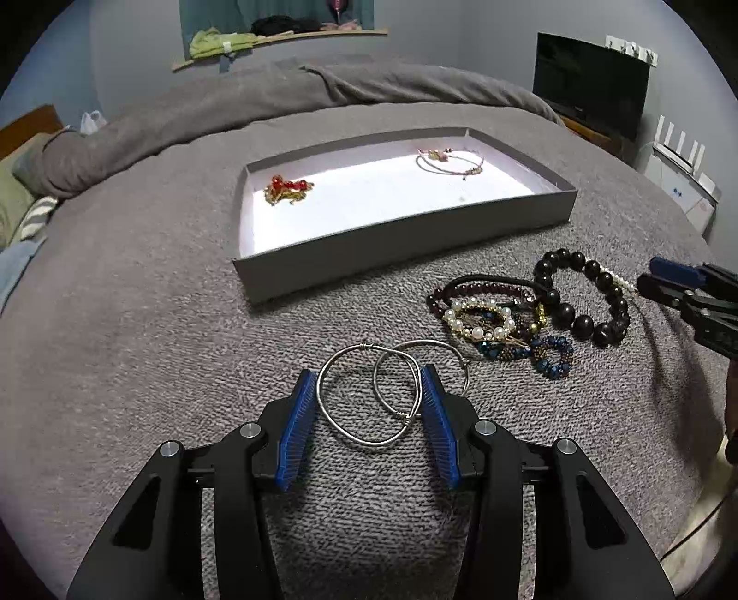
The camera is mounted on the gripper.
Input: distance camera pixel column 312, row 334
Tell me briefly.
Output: About 158 mm from the camera.
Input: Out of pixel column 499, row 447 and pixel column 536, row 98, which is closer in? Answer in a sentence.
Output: Pixel column 499, row 447 is nearer the lens.
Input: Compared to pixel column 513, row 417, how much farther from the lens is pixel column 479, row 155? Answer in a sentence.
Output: Pixel column 479, row 155 sits 202 mm further back.
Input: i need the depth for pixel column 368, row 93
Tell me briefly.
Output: Around 561 mm.
